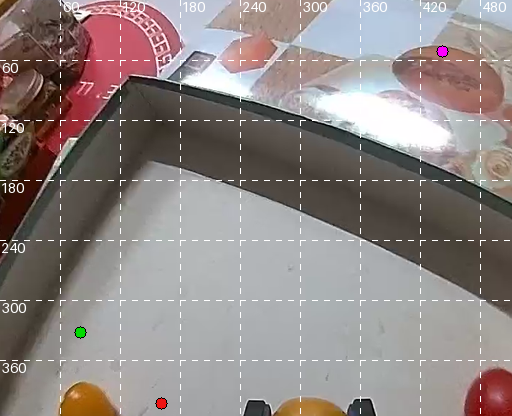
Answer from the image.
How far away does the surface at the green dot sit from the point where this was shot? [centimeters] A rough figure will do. 18cm
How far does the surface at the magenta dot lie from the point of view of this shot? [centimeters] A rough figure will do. 19cm
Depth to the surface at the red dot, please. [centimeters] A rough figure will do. 15cm
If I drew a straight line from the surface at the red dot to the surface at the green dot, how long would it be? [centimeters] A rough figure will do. 5cm
